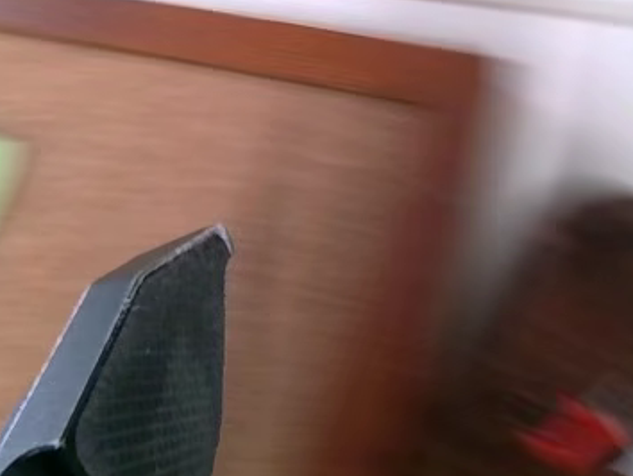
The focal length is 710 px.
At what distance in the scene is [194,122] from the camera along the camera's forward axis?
181 millimetres

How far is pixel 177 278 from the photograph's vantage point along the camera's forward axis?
0.090 m

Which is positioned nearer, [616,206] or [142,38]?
[616,206]

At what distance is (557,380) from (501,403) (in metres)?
0.013

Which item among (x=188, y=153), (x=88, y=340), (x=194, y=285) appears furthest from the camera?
(x=188, y=153)

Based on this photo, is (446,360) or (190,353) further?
(446,360)

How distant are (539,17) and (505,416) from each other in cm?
11.0

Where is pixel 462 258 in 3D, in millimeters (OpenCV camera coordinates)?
(32, 4, 154)

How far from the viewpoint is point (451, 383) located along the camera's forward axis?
145mm

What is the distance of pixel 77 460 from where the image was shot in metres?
0.065

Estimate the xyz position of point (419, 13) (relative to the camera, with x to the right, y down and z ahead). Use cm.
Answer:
(2.9, -6.4, 19.3)

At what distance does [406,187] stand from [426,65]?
35 mm

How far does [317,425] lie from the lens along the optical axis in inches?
5.72

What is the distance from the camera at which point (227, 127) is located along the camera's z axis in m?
0.179

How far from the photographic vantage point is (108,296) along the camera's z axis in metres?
0.079

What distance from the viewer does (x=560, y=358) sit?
0.475 ft

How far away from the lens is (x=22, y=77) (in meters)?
0.198

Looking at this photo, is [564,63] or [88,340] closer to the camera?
[88,340]

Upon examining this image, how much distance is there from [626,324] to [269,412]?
0.077 meters

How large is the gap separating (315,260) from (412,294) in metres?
0.023

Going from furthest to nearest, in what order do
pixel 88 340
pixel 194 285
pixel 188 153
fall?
1. pixel 188 153
2. pixel 194 285
3. pixel 88 340

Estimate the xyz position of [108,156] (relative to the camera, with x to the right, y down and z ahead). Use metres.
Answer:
(-0.052, -0.021, 0.182)
